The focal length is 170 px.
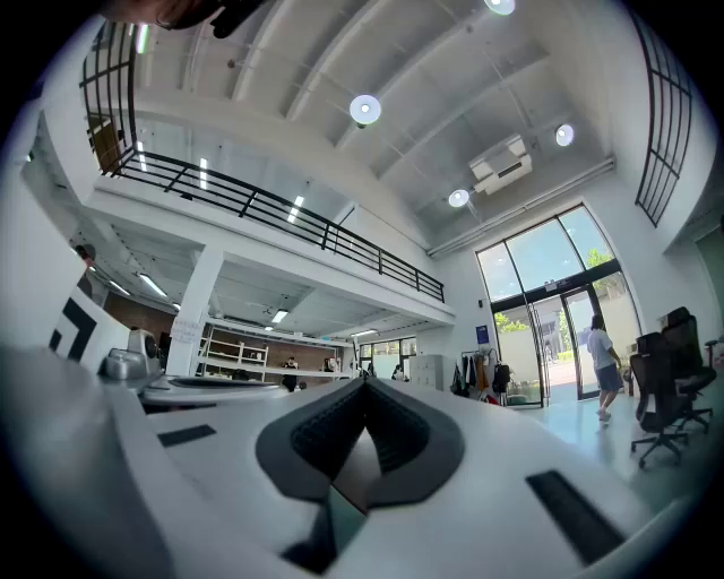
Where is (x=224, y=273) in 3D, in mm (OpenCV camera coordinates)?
(-2550, -350, 2554)

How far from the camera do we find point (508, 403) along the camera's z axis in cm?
292.6

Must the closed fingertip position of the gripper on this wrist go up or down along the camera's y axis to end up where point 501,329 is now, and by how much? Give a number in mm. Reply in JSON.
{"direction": "down", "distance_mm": 904}

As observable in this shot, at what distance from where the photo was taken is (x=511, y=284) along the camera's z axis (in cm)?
366.7

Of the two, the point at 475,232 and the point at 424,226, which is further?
the point at 424,226

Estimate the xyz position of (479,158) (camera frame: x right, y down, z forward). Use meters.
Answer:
(2.614, -3.078, 2.873)

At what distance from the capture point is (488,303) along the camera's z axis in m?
3.898

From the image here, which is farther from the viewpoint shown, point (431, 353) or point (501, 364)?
point (431, 353)

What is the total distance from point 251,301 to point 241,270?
4.595 ft

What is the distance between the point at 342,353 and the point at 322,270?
233.42 inches

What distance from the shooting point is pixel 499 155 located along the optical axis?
103.20 inches

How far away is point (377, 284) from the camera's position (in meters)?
2.949

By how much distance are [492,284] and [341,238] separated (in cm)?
420.3

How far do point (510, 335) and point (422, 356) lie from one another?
2416 mm

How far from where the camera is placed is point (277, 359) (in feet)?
18.647

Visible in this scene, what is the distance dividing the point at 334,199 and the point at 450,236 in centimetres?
387.7

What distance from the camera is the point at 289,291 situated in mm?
3242

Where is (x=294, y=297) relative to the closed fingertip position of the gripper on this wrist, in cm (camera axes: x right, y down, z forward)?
(-152.9, 7.0, 342.3)

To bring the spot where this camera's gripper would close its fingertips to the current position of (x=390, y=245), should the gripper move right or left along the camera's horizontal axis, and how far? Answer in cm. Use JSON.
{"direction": "right", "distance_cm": 66.3}

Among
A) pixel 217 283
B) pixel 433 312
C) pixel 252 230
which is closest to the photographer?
pixel 252 230

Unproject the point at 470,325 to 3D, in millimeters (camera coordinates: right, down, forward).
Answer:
(2821, 885, 4129)

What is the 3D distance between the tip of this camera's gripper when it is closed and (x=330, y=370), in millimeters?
2518

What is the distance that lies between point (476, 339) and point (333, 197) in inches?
225.39

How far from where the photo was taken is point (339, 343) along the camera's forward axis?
2.313 metres

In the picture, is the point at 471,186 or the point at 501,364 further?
the point at 471,186

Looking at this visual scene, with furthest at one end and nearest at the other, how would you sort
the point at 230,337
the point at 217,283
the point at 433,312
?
the point at 230,337 > the point at 433,312 > the point at 217,283

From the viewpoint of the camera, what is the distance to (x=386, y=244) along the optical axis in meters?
4.166
